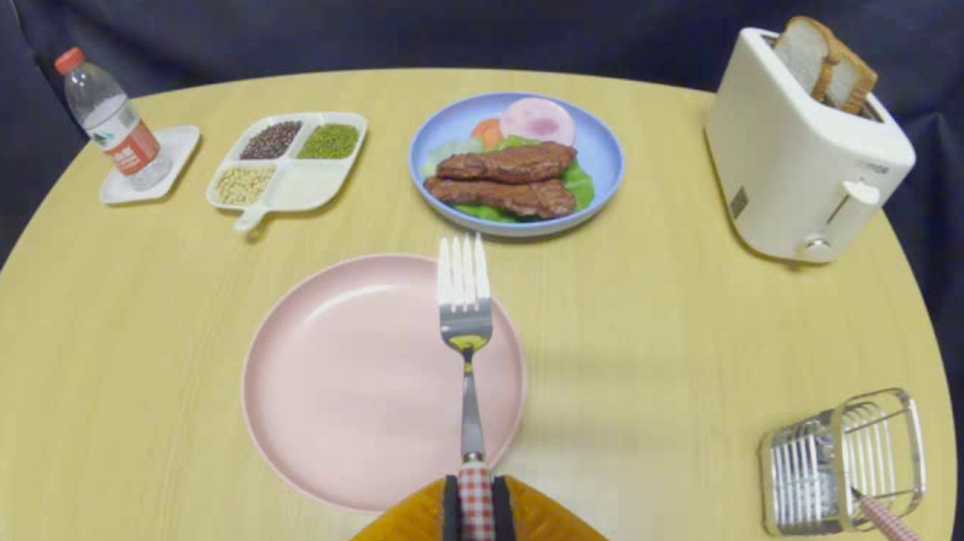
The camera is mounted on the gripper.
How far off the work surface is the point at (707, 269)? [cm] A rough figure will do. 0 cm
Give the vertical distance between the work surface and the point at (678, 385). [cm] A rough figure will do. 0 cm
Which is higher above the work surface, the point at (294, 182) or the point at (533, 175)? The point at (533, 175)
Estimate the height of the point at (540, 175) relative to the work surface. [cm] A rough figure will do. 4 cm
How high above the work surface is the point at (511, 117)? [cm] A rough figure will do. 2 cm
